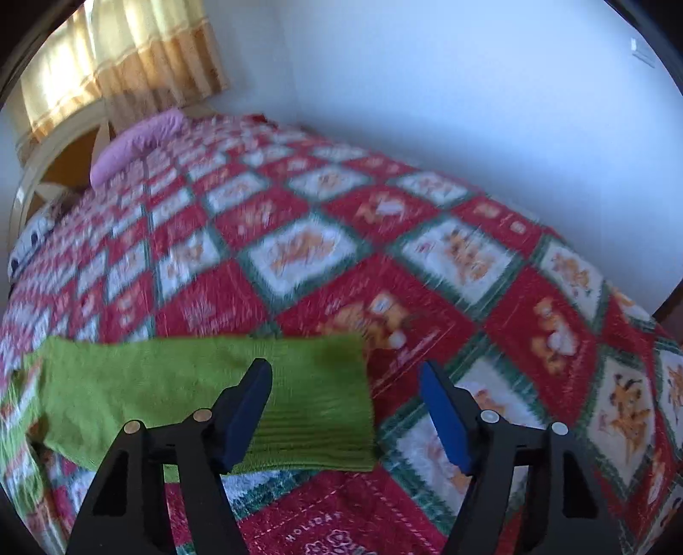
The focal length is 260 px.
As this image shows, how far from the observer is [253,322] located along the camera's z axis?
0.18 m

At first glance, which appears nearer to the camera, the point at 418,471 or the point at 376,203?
the point at 418,471

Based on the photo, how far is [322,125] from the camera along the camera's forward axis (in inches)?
62.24

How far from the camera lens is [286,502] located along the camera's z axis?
0.10m

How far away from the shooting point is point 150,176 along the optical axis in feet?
1.68

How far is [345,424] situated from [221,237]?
0.735 ft

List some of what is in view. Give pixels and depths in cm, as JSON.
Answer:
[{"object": "sleeve cuff", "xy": [316, 405], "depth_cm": 12.5}, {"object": "single patchwork quilt", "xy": [384, 265], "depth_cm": 19.9}]

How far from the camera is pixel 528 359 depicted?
5.31 inches

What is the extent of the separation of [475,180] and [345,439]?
1.24 meters

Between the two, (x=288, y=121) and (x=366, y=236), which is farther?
(x=288, y=121)

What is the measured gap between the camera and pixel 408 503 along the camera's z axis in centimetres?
9.4

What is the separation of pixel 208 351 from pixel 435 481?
0.16 meters

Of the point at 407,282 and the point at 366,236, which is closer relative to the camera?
the point at 407,282

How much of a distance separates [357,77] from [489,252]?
1.44 meters

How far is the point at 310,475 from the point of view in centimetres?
10.9

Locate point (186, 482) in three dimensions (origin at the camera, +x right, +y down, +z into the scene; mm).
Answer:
(-38, 46, 43)

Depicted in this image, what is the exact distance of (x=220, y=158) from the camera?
0.44m

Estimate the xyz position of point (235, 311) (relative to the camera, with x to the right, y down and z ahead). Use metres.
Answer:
(-0.081, 0.014, 0.186)
